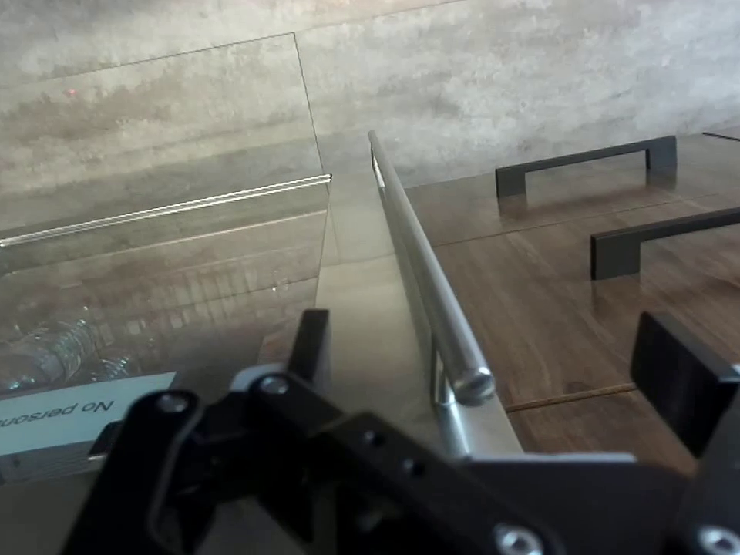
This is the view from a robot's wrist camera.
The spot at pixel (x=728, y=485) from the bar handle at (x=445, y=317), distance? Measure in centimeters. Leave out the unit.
12.4

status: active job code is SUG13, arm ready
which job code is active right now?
SUG13

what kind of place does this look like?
it looks like a kitchen or break area with a glass-fronted fridge next to wooden cabinets.

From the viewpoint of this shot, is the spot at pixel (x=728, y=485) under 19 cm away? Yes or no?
yes

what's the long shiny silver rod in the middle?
a metal door handle

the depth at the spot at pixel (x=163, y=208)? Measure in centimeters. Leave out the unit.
74.1

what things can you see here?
a glass door, bottles, a paper sign, metal and black handles, wood panels, a gripper

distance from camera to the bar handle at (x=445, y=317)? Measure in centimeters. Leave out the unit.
20.0

